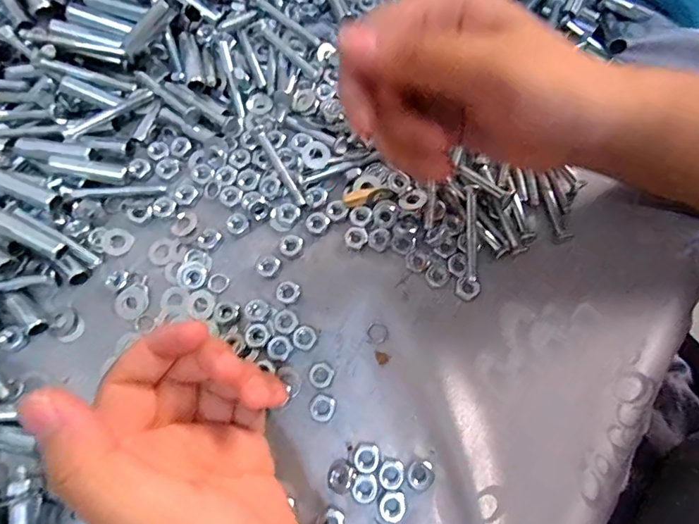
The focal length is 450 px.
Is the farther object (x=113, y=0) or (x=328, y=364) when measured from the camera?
(x=113, y=0)

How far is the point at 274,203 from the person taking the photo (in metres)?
0.278

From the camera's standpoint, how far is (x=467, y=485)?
0.221 metres

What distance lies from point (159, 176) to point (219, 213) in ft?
0.148

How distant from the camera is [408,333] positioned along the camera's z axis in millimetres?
248

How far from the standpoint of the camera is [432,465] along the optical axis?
22.5 cm

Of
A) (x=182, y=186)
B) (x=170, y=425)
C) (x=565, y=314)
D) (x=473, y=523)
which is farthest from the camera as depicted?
(x=182, y=186)

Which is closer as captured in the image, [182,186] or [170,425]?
[170,425]

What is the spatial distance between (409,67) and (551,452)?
19.7cm

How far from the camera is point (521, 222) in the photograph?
26.1 centimetres

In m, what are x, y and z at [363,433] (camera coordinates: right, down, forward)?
(0.008, 0.088, 0.234)

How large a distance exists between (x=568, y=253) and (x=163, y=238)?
238 millimetres

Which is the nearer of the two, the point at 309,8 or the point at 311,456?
the point at 311,456

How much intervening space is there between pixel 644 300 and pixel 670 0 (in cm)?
20.7

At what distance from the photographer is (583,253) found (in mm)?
256

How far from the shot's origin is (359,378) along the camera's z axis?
0.243 m

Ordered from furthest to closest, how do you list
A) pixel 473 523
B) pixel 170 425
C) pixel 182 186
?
pixel 182 186, pixel 473 523, pixel 170 425

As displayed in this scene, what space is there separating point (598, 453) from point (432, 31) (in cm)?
21.6

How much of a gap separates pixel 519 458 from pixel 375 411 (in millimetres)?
77

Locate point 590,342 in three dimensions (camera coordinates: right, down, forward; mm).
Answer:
(134, 45, 241)

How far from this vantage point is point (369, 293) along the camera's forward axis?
0.256m

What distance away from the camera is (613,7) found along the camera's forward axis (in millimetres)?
293

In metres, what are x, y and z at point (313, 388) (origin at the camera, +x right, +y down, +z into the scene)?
(-0.018, 0.067, 0.241)
